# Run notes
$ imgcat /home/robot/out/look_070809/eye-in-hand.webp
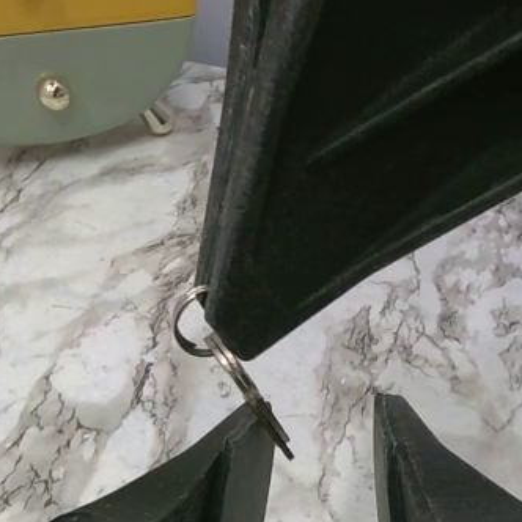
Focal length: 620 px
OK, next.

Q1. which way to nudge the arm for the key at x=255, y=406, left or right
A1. left

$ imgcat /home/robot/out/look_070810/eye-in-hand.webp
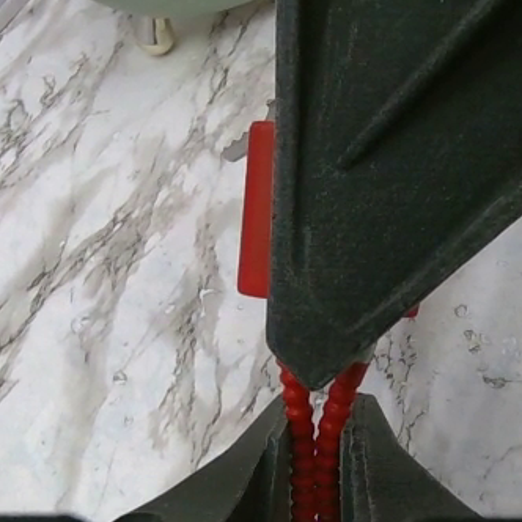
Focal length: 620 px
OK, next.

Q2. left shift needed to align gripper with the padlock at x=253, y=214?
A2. Yep.

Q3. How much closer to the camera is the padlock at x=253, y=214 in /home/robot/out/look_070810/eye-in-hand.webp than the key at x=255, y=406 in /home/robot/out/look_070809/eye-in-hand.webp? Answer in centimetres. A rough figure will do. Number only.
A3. 2

